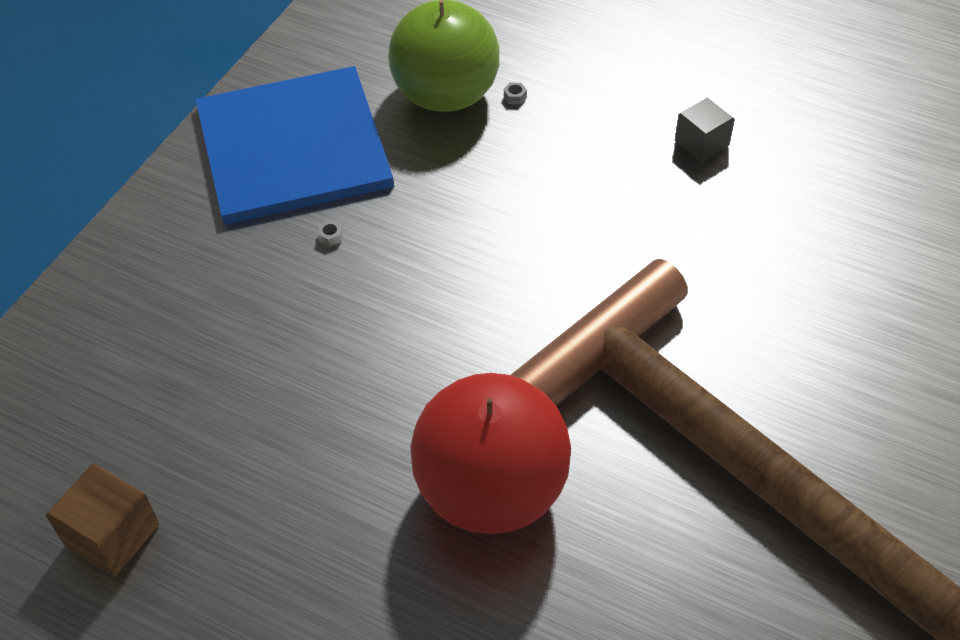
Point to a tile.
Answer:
(292, 145)

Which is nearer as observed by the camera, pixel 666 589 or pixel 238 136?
pixel 666 589

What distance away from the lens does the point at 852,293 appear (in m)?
0.68

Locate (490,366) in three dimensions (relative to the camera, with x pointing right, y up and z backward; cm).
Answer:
(0.6, -2.4, -65.6)

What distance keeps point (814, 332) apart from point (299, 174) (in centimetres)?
30.6

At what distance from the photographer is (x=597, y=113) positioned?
77.0cm

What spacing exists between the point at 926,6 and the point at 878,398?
0.32 metres

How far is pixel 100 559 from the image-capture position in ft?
1.89

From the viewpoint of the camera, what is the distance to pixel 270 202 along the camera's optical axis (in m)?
0.72

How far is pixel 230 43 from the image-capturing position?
6.335ft

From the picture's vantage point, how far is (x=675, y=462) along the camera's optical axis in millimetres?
620

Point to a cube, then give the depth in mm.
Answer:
[103,519], 569 mm

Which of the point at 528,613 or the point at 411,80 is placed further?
the point at 411,80

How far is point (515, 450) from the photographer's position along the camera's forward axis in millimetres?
550

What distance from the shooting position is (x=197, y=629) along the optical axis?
571 millimetres

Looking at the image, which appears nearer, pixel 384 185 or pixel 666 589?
pixel 666 589

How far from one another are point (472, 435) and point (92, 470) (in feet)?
0.60

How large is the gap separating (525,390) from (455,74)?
0.24 metres

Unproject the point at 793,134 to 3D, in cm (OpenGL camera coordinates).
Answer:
(19.0, 11.3, -75.6)
